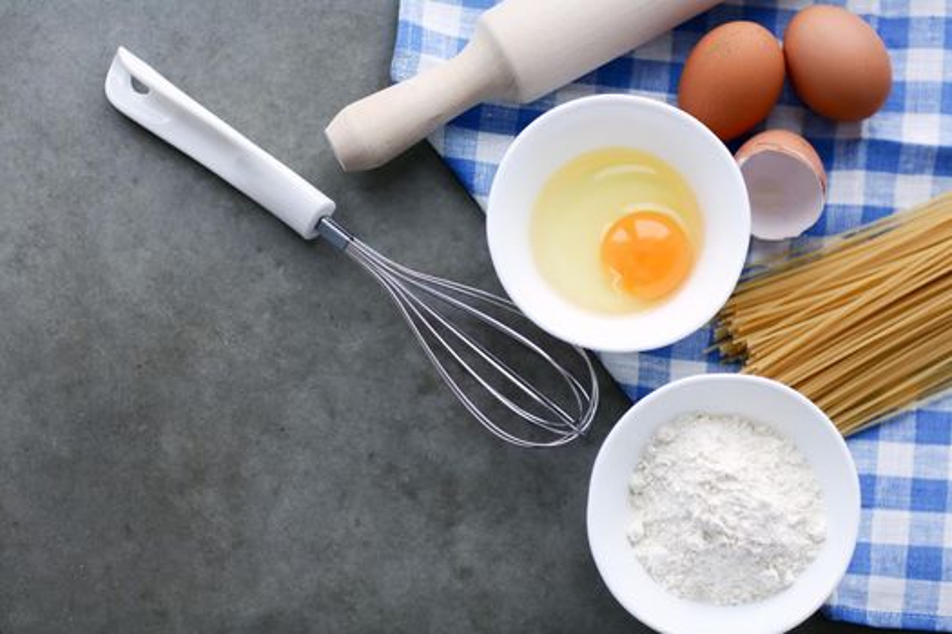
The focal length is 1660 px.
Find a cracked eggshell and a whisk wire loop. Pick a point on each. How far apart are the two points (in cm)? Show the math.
Cracked eggshell: at (782, 183), depth ≈ 79.8 cm
Whisk wire loop: at (470, 348), depth ≈ 84.7 cm
Difference across the image ≈ 17.0 cm
Depth difference = 84.7 − 79.8 = 4.9 cm
Straight-line distance = √(difference across the image² + depth difference²) = √(17.0² + 4.9²) = 17.7 cm
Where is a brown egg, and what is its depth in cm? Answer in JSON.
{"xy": [733, 78], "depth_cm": 77.2}
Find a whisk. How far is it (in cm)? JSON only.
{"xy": [414, 294], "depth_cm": 84.6}
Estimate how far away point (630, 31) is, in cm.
79.8
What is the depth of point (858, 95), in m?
0.781
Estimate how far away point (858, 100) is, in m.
0.783
